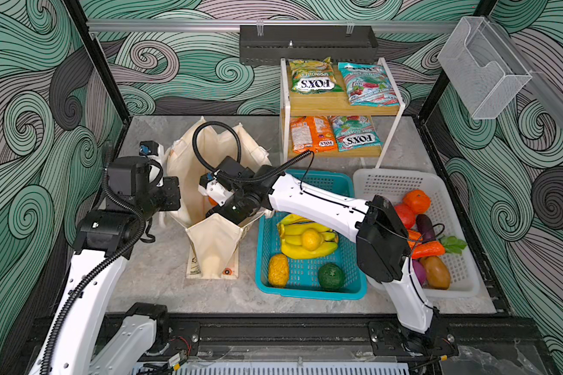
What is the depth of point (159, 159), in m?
0.644
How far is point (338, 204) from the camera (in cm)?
54.4
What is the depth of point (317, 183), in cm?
95.4
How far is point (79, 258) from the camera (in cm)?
44.7
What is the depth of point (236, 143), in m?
0.805
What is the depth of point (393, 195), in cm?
98.0
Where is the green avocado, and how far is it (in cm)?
(331, 277), 79.2 cm
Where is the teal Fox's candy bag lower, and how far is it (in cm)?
(351, 132), 93.0 cm
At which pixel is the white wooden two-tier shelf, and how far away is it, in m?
(351, 108), 0.785 m
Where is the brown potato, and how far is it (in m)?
(437, 274), 0.798 m
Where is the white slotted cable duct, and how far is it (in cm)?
(159, 373), 73.3 cm
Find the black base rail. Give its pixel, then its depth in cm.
(117, 334), 58.0 cm
